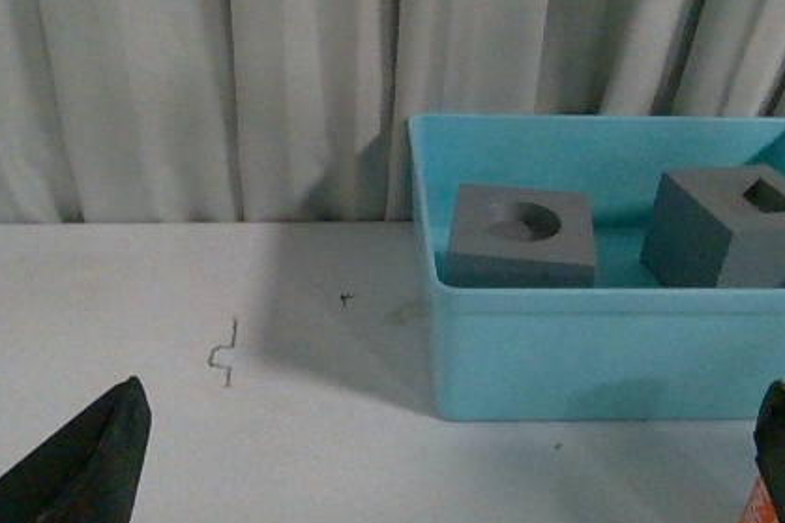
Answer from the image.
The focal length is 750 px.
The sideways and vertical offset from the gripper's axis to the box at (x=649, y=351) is 5.7in right and 7.6in down.
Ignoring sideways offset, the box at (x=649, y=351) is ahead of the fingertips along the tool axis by 9.6in.
